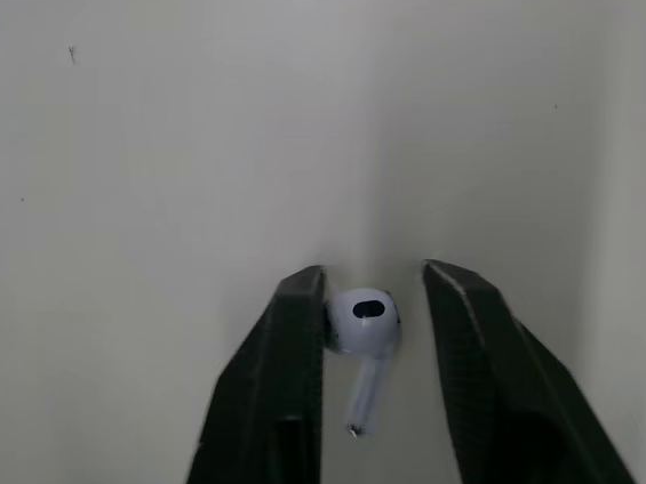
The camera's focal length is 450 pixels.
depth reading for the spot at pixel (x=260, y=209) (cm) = 10.0
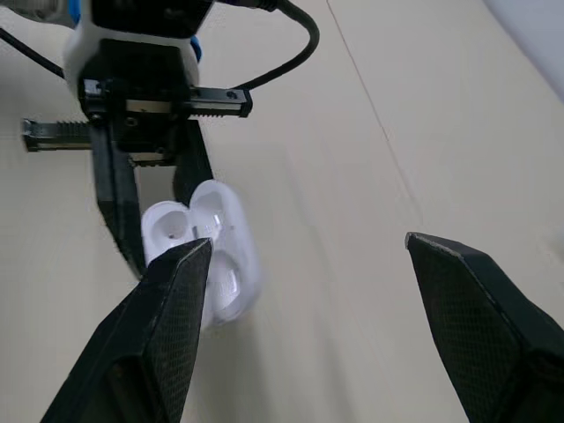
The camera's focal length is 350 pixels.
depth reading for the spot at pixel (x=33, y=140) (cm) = 14.4
